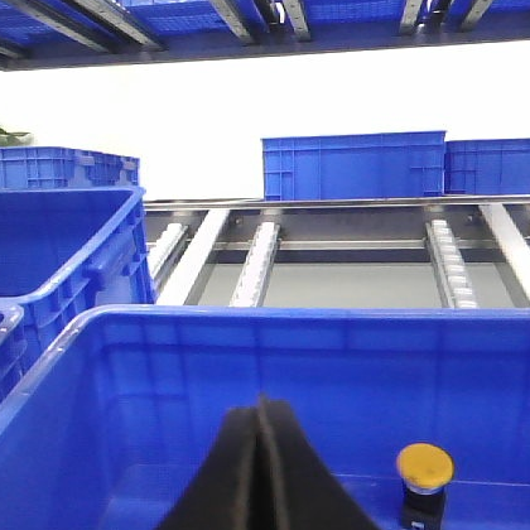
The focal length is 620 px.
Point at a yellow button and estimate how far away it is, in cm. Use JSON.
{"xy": [424, 466], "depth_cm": 42.5}
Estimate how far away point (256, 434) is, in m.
0.100
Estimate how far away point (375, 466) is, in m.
0.509
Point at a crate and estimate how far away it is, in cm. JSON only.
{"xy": [377, 165], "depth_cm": 132.6}
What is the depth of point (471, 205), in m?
1.017
